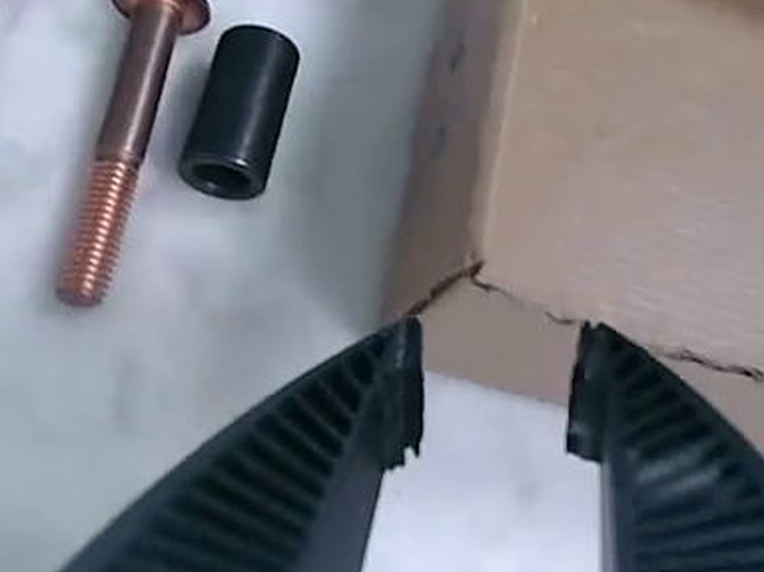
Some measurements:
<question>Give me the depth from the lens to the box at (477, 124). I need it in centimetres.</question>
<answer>16 cm</answer>
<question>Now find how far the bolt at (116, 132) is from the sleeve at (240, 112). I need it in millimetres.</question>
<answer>23 mm</answer>
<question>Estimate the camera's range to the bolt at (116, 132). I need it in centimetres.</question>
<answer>17 cm</answer>
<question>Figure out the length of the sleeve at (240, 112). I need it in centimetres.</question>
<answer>4 cm</answer>
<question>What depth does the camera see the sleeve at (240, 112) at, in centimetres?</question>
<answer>17 cm</answer>
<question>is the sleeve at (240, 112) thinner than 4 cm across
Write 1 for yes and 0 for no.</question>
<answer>1</answer>
